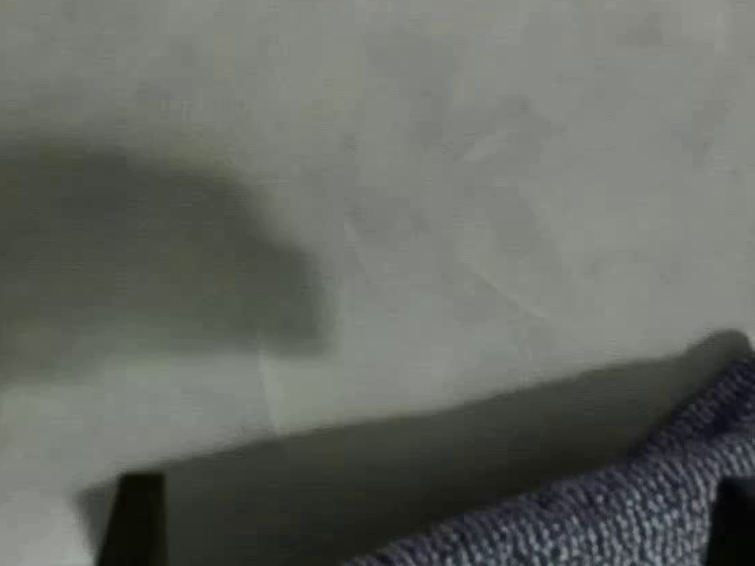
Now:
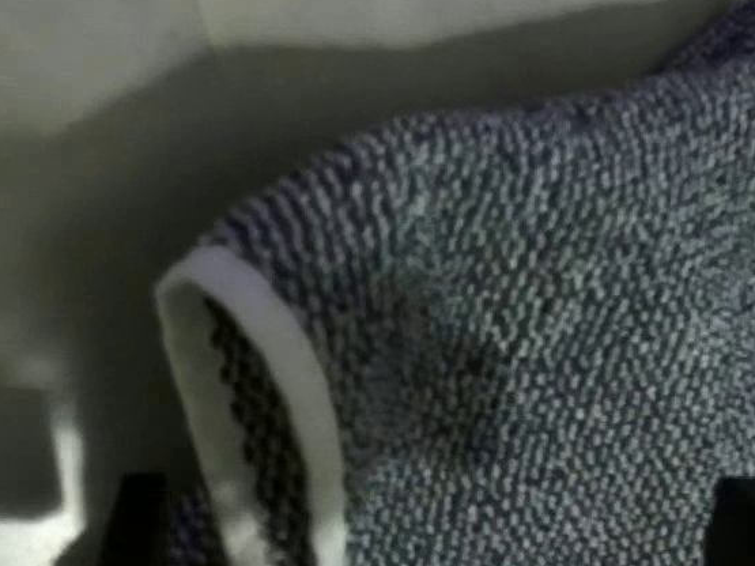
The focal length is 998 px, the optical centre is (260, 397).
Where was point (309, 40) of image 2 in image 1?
[355, 421]
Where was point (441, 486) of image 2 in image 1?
out of view
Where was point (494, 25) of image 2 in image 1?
[517, 394]
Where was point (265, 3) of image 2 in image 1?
[319, 397]
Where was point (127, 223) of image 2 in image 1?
out of view
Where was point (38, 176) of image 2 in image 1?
hidden
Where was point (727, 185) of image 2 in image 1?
hidden
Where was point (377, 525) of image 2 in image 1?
out of view
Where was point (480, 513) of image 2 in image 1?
out of view
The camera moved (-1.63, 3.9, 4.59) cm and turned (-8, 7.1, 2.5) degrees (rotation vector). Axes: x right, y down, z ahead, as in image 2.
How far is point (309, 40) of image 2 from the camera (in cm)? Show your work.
In image 1: (355, 421)
Lens distortion: small
Corrected for the turn = (355, 421) rotated by (8, -7.1, -2.5) degrees = (229, 280)
Shift in y = 280 - 40 = 240 px
Pixels from centre = 280 - 397 = -117 px
Depth = (focal length * move down - pixels from centre * move ahead) / shift = (998 * 3.9 - (-117) * 4.59) / 240 = (3892.2 - (-537.03)) / 240 = 4429.23 / 240 = 18.5 cm
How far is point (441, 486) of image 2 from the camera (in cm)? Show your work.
In image 1: out of view, so can't triangulate
Estimated depth: about 18.3 cm
